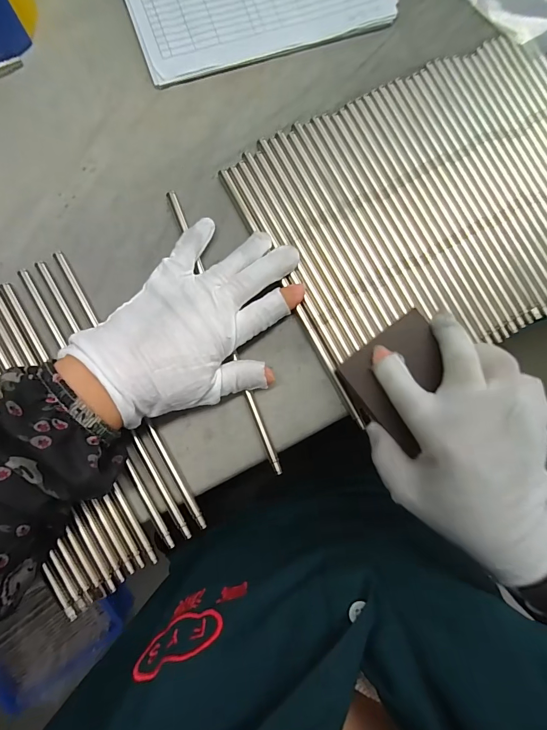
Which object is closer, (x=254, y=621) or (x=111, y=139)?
(x=254, y=621)

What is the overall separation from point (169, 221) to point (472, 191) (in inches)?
9.84

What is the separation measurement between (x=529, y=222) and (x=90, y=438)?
1.200 ft

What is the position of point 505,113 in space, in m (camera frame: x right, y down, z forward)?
(0.201, -0.218, 0.316)

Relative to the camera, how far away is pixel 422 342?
0.245 m

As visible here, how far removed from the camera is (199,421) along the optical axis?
272 millimetres

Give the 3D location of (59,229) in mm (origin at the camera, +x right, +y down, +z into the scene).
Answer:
(-164, -104, 280)

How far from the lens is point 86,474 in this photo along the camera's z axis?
7.44 inches

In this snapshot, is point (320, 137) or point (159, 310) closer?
point (159, 310)

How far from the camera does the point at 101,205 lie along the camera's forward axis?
0.934 ft

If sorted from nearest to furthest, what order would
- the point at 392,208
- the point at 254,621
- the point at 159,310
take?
the point at 254,621 < the point at 159,310 < the point at 392,208

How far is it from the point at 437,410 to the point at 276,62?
312mm

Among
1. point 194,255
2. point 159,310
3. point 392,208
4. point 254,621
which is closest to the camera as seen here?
point 254,621

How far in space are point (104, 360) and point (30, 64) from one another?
275 mm

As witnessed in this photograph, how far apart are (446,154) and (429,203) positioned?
0.047 metres

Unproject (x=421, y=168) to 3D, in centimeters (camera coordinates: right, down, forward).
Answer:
(12.3, -16.2, 30.2)

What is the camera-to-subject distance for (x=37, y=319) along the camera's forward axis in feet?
0.888

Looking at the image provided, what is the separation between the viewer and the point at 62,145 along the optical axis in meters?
0.284

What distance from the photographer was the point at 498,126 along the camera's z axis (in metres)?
0.315

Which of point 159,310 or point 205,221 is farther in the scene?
point 205,221

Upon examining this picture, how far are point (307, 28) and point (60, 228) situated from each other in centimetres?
26.4

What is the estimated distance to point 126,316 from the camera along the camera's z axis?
23.6 centimetres

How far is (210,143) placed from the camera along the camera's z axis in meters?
0.296
